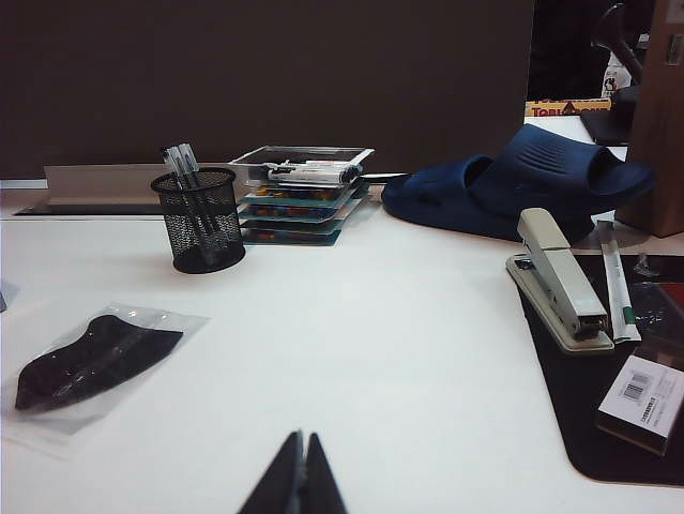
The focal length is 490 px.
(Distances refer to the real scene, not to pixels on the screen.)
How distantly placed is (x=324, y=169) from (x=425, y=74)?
210mm

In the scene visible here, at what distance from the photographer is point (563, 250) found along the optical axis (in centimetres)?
41.4

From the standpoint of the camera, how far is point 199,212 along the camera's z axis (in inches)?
20.74

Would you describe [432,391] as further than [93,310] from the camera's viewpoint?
No

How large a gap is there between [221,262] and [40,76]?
530 mm

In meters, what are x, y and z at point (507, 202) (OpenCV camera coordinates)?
(0.185, -0.060, 0.542)

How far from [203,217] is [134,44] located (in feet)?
1.30

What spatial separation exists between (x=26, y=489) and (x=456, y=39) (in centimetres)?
67.0

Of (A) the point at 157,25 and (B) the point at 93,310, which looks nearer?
(B) the point at 93,310

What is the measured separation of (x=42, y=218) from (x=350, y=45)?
0.54 metres

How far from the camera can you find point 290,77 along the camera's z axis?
73.0 cm

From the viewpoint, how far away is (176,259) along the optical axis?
563mm

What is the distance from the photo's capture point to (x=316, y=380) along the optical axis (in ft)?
1.21

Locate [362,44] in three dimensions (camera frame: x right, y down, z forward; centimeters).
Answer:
(2.9, -30.1, 69.0)

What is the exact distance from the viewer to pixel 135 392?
37.4 cm

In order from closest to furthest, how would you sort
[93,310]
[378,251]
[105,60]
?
[93,310], [378,251], [105,60]

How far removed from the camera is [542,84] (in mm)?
2289

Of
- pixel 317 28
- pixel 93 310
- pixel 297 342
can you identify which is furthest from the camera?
pixel 317 28

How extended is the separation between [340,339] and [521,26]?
0.50 metres

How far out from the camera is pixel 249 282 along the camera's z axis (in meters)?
0.52

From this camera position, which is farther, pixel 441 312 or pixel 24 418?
pixel 441 312

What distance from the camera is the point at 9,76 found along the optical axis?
0.81 meters

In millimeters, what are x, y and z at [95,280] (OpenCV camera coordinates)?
(-277, 26, 555)
